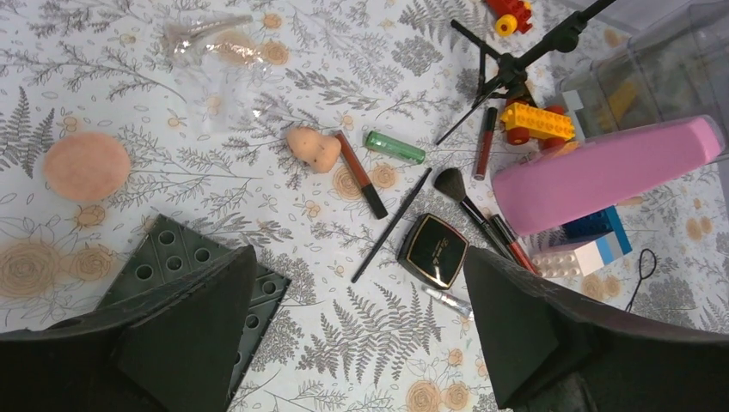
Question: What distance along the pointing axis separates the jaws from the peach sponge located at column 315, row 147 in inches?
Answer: approximately 7.5 inches

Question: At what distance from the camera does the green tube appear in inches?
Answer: approximately 16.0 inches

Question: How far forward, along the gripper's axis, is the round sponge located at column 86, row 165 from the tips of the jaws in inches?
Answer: approximately 5.5 inches

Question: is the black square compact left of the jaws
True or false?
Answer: false

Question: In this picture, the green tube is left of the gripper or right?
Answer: right

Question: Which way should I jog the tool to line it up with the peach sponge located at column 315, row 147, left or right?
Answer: left

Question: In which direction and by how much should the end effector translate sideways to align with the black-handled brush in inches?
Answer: 4.6 inches right

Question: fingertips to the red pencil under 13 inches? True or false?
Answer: true

